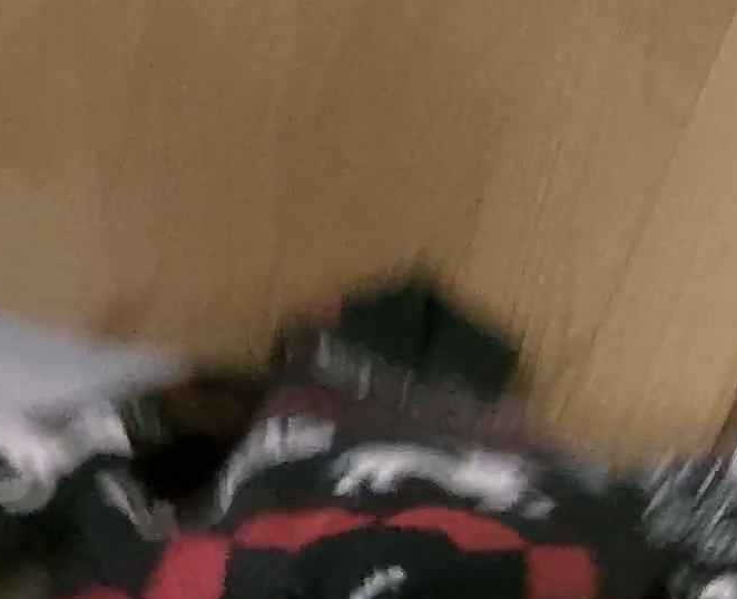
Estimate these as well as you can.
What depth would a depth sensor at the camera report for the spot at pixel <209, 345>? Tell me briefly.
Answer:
Its depth is about 39.0 centimetres.
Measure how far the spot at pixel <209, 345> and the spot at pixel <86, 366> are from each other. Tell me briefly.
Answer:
About 6.2 centimetres apart.
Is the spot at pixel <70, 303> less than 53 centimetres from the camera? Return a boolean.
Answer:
True
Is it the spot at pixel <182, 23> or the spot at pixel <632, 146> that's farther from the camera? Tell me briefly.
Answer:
The spot at pixel <632, 146>.
